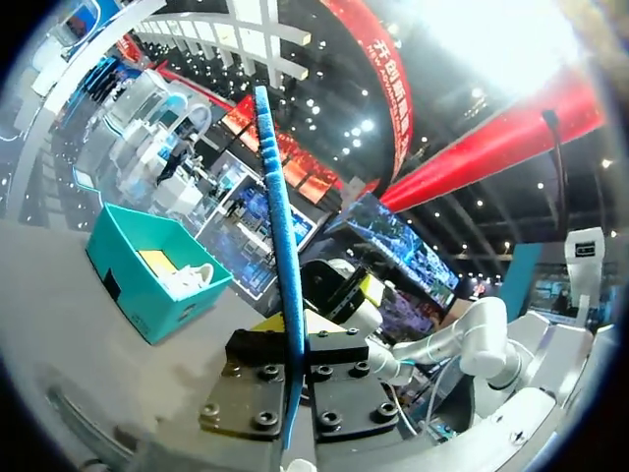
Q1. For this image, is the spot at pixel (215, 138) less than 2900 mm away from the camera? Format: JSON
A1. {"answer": false}

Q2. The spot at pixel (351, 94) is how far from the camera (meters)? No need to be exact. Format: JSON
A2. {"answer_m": 4.03}

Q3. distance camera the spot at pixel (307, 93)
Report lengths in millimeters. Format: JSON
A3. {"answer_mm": 4773}

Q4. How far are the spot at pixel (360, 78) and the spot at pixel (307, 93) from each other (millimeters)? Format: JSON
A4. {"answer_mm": 1800}

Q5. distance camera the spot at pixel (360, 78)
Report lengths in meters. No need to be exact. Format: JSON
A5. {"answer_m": 3.48}

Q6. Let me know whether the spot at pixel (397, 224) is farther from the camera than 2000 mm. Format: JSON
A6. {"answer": true}

